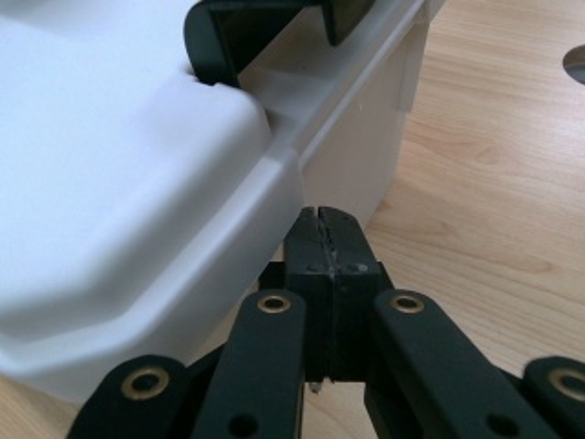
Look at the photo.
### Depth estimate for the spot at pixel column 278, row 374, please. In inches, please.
2.2in

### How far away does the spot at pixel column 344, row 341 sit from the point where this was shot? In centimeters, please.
7.9cm

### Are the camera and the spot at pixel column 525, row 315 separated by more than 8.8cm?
Yes

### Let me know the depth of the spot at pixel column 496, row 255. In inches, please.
7.8in

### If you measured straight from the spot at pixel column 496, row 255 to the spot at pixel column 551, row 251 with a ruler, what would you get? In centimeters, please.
2.6cm

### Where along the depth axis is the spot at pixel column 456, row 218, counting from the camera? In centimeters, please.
21.3cm

